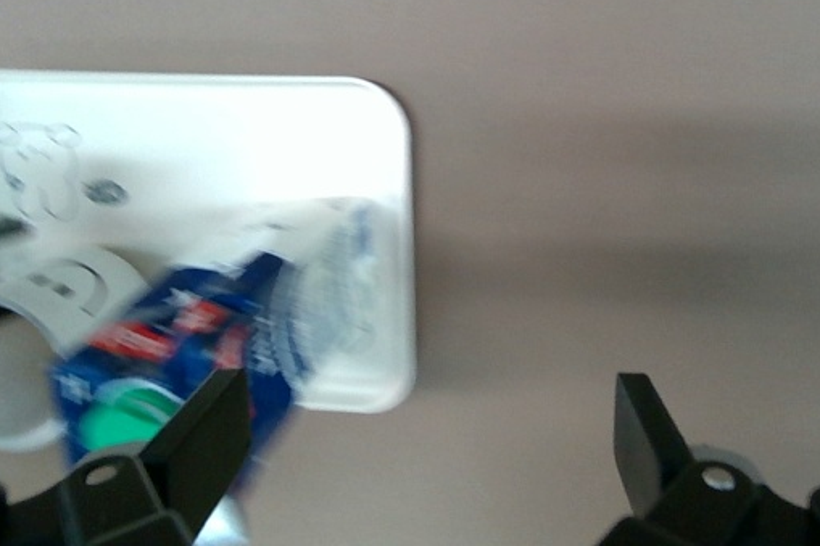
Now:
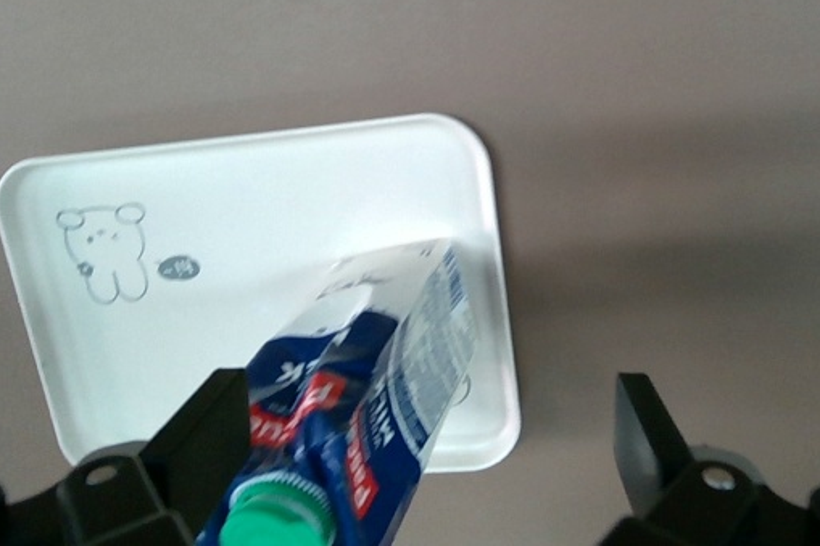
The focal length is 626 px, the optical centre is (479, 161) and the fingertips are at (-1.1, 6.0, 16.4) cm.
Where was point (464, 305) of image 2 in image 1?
[372, 260]
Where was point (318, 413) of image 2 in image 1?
[196, 335]
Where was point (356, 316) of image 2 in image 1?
[256, 256]
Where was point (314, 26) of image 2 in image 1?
out of view
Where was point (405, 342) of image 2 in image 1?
[298, 285]
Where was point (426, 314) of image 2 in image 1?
[324, 263]
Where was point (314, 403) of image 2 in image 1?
[196, 327]
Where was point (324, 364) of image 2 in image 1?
[213, 295]
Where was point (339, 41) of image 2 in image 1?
out of view
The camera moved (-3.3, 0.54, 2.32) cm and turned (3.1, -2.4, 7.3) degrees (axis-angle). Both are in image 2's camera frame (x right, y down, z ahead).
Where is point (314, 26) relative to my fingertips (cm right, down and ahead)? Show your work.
Same point in image 1: out of view, so can't triangulate
Depth by eye ~ 35.1 cm
Right of the camera = (x - centre x) * depth / focal length = (314 - 479) * 35.1 / 626 = -9.3 cm
Down from the camera = (y - centre y) * depth / focal length = (26 - 161) * 35.1 / 626 = -7.6 cm
Offset = (right, down, depth) - fingertips = (-9.3, -7.6, 35.1) - (-1.1, 6.0, 16.4) = (-8.2, -13.6, 18.7) cm
If I closed now, would that point be between the fingertips? no
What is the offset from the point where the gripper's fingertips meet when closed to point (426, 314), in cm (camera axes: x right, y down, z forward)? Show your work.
Same point in image 1: (324, 263)
Lens distortion: small
With the camera's turn undone = (324, 263) rotated by (-3.1, 2.4, -7.3) degrees = (366, 314)
Shift in x = 366 - 426 = -60 px
Pixels from centre = 366 - 479 = -113 px
Depth = (focal length * move right - pixels from centre * move ahead) / shift = (626 * (-3.3) - (-113) * 2.32) / (-60) = (-2065.8 - (-262.16)) / (-60) = -1803.64 / (-60) = 30.1 cm
Right of the camera = (x - centre x) * depth / focal length = (426 - 479) * 30.1 / 626 = -2.5 cm
Down from the camera = (y - centre y) * depth / focal length = (314 - 161) * 30.1 / 626 = 7.4 cm
Offset = (right, down, depth) - fingertips = (-2.5, 7.4, 30.1) - (-1.1, 6.0, 16.4) = (-1.4, 1.4, 13.7) cm
If I closed now, would that point be between the fingertips? no
